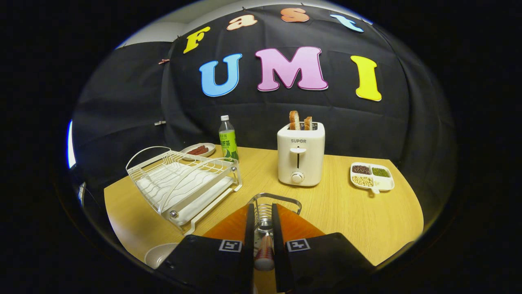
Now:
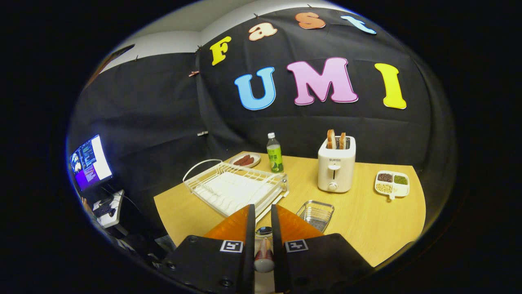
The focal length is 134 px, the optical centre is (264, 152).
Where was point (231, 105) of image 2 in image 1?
[191, 92]
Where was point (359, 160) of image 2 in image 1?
[328, 151]
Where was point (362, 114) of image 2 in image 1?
[332, 104]
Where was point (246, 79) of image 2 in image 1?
[211, 65]
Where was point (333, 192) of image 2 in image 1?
[299, 186]
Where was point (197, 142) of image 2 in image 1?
[154, 132]
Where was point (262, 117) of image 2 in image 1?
[222, 105]
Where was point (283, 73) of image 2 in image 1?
[250, 59]
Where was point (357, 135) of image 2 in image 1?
[325, 123]
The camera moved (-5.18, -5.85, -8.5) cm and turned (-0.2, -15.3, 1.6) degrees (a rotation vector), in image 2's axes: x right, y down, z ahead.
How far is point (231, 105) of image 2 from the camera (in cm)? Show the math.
Match in image 1: (191, 92)
Lens distortion: too large to triangulate
Estimated depth ≈ 93.0 cm
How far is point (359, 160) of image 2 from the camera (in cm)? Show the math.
Match in image 1: (328, 151)
Lens distortion: too large to triangulate
Estimated depth ≈ 61.3 cm
